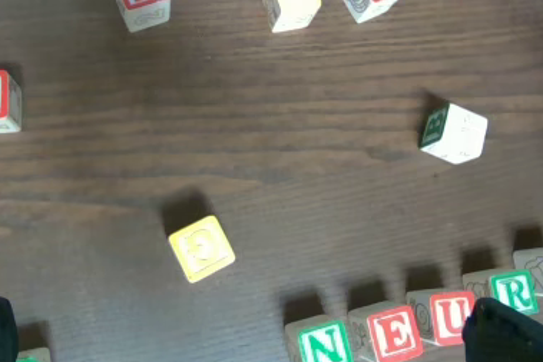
[request] If you cut the photo vertically between the yellow-faced cube near (x=202, y=251) and the pale cube near (x=457, y=126), would the pale cube near (x=457, y=126) be on the right-hand piece?
[reply] yes
[request] Name the side of the pale cube near (x=457, y=126) where the yellow-faced cube near (x=202, y=251) is, left or right.
[reply] left
